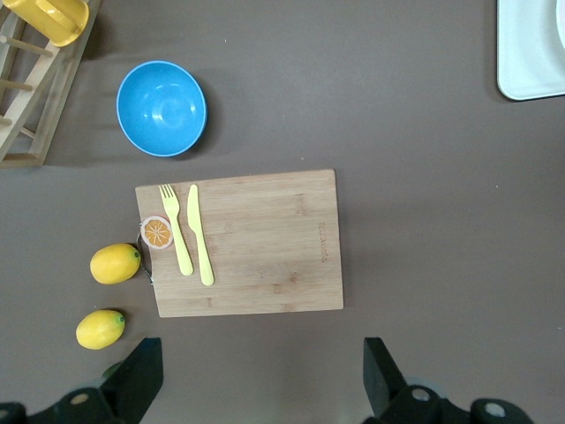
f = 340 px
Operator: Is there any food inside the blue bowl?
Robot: No, it's empty.
Operator: What is the depth value of the yellow knife at pixel (x=200, y=235) (cm)? Just the number.
Robot: 57.6
Operator: the cutting board at pixel (x=243, y=243) further than 100cm from cam
Return a boolean.
Robot: false
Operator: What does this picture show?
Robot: A grey surface seen from above, with a wooden cutting board holding a yellow fork and knife, plus a blue bowl, two lemons, an orange slice, part of a wooden rack with a yellow mug, and black gripper parts at the bottom edge.
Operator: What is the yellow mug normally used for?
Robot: Drinking beverages
Operator: From where this photo was taken, how far away is the yellow fork at pixel (x=175, y=230) (cm)? Just the number.
Robot: 57.3
Operator: Measure the straight-line distance from the blue bowl at pixel (x=161, y=108) to the small orange slice disc at pixel (x=156, y=231). I need it in cm. Just the number.
Robot: 20.2
